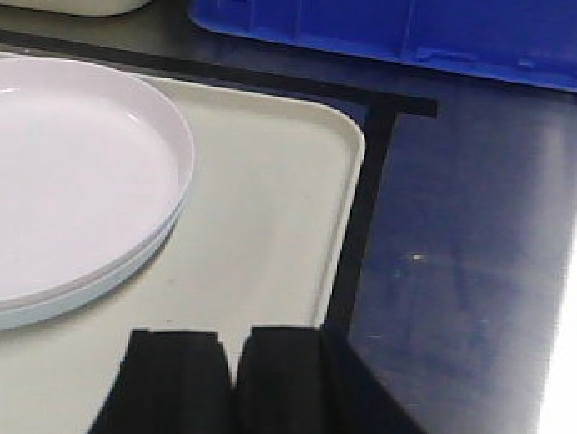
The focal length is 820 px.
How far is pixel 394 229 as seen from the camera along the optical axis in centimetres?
38.9

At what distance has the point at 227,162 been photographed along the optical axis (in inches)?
16.43

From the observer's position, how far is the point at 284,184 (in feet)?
1.334

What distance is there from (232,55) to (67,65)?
0.347 feet

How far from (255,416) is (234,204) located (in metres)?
0.299

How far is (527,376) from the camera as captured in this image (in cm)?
33.3

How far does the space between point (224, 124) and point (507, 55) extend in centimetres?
16.8

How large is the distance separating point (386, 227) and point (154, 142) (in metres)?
0.123

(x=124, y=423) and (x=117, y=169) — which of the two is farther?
(x=117, y=169)

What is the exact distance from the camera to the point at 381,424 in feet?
0.301

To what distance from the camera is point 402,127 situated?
0.450 meters

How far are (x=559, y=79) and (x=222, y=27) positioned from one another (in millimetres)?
199

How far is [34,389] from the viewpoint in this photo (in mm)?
308

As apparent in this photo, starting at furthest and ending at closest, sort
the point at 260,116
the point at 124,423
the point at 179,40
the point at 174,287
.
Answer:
the point at 179,40 → the point at 260,116 → the point at 174,287 → the point at 124,423

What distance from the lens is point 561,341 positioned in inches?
13.66

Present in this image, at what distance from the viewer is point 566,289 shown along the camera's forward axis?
368 millimetres

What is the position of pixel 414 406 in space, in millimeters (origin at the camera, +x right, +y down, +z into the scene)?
(47, 70, 318)

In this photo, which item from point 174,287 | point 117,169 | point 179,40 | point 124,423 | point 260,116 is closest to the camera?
point 124,423

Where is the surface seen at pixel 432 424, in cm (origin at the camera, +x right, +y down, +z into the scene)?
(5.2, 7.6, 31.3)

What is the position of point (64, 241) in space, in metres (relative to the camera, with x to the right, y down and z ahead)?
(-0.100, 0.011, 0.364)

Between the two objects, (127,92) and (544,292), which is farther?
(127,92)

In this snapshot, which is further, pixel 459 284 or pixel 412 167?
pixel 412 167
